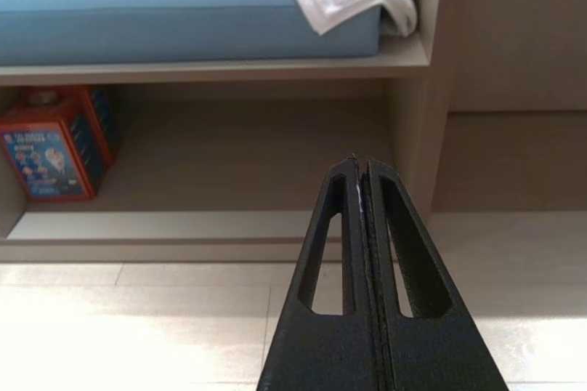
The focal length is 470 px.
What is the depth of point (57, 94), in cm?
93.4
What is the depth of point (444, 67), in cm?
67.1
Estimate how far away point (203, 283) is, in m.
0.922
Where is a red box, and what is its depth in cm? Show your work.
Location: (44, 133)
Opposite edges: (32, 104), (71, 199)
Size in the image = sqrt((71 - 32)^2 + (199 - 104)^2) = 103 px
Physical size: about 20.1 cm
Distance = focal length * physical size / size in the image = 470 * 20.1 / 103 = 91.7 cm
